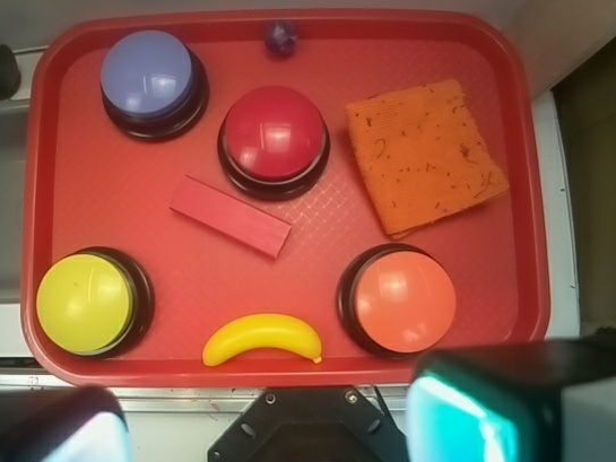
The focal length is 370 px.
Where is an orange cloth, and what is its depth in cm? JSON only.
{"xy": [426, 153], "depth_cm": 28.6}
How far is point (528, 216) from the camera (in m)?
0.29
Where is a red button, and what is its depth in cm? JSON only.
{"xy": [272, 138], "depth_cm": 27.0}
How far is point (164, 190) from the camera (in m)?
0.30
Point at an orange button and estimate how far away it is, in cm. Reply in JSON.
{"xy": [401, 301], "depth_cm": 26.4}
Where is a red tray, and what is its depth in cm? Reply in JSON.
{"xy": [54, 137], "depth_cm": 30.3}
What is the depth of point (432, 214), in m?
0.28
